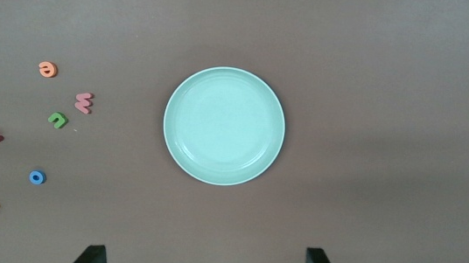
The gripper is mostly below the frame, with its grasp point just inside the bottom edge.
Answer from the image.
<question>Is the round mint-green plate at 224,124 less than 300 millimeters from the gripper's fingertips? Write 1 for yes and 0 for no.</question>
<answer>0</answer>
